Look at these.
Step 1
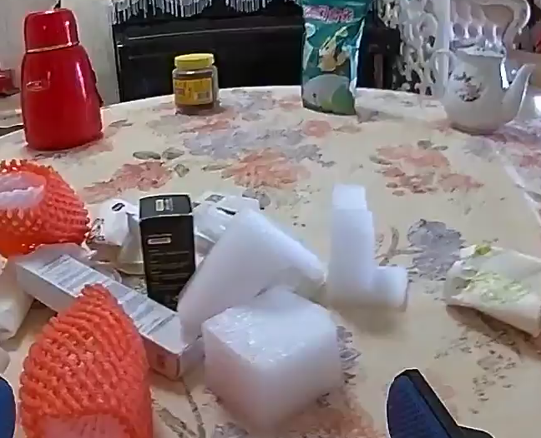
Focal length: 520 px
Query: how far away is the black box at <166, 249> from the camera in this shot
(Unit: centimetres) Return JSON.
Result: {"result_cm": 36.4}
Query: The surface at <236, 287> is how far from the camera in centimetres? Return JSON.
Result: {"result_cm": 32.3}
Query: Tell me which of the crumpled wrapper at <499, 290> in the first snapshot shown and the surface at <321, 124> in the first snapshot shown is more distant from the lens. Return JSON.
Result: {"result": "surface at <321, 124> in the first snapshot shown"}
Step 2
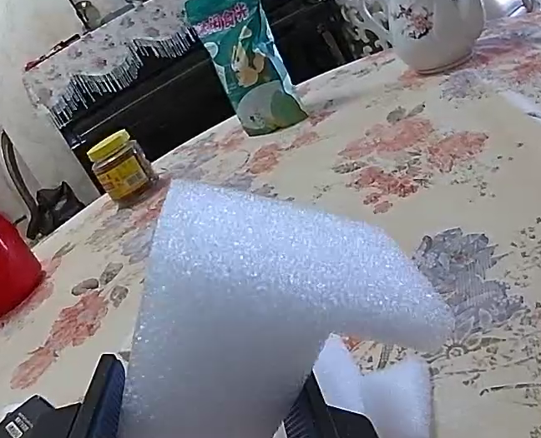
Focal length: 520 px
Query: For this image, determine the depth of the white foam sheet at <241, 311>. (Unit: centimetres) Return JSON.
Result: {"result_cm": 10.0}
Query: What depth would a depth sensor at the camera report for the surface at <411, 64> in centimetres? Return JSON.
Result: {"result_cm": 68.5}
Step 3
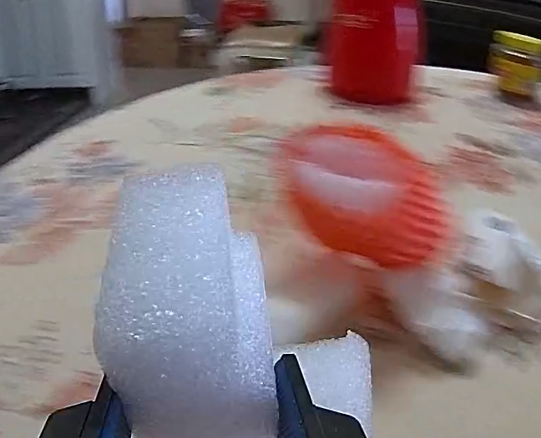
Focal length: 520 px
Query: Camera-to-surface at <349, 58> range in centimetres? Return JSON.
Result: {"result_cm": 67.5}
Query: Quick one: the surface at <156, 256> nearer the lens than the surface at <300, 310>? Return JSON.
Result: {"result": true}
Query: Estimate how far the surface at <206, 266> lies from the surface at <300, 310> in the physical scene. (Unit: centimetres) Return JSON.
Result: {"result_cm": 17.3}
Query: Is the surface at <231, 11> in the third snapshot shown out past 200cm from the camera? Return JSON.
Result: {"result": true}
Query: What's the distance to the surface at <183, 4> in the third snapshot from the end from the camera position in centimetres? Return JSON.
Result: {"result_cm": 245.4}
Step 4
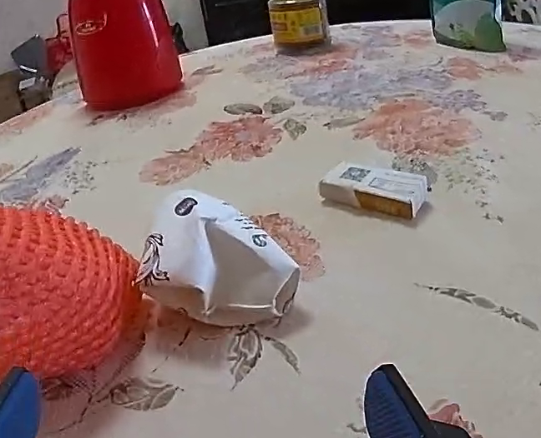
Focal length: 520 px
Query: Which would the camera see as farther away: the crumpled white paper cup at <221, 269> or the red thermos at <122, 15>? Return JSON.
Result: {"result": "red thermos"}
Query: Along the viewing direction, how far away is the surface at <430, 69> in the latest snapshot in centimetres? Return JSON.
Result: {"result_cm": 60.1}
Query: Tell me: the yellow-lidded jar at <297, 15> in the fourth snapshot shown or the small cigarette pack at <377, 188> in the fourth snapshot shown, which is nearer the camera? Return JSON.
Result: {"result": "small cigarette pack"}
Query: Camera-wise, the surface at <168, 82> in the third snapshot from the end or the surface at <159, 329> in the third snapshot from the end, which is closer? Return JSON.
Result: {"result": "surface at <159, 329> in the third snapshot from the end"}
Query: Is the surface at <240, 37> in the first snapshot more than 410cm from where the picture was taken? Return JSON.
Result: {"result": false}
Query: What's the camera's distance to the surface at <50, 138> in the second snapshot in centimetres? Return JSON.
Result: {"result_cm": 257.4}
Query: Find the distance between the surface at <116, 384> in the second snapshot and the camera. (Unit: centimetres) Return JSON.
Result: {"result_cm": 10.5}
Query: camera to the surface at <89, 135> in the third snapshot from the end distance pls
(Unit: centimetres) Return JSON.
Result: {"result_cm": 226.1}
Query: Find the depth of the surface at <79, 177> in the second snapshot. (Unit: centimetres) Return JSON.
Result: {"result_cm": 264.0}
